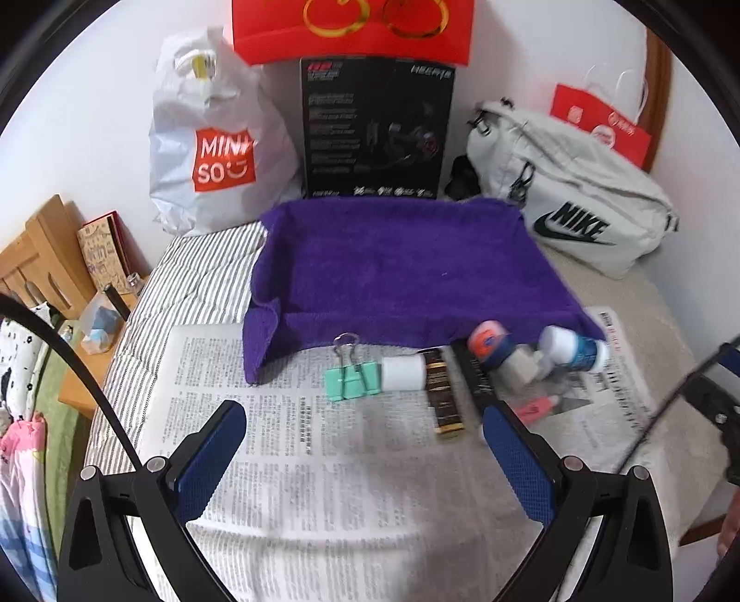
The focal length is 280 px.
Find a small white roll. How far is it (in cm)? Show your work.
Pixel: (403, 373)
Edges: (381, 374), (426, 372)
Size in pixels = √((426 − 381)² + (374 − 372)²) = 45 px
Real size ≈ 3.5 cm
Depth = focal length × real size / size in pixels = 280 × 3.5 / 45 = 21.8 cm
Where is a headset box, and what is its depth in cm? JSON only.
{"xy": [377, 129], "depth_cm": 33.1}
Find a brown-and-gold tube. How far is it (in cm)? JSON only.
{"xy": [445, 398], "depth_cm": 21.3}
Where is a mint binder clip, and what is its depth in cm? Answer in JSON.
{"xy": [352, 379], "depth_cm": 21.7}
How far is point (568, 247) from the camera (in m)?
0.345
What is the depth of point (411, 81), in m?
0.272
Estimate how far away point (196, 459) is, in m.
0.067
